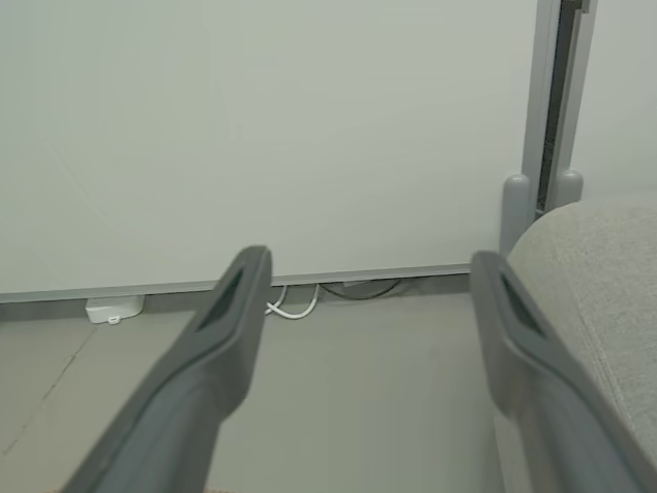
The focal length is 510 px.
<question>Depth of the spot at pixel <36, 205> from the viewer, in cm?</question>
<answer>83.1</answer>
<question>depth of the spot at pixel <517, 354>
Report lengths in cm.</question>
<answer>7.7</answer>
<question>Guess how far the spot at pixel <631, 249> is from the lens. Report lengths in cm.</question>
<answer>38.7</answer>
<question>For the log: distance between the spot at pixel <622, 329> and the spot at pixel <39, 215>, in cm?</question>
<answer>84.3</answer>
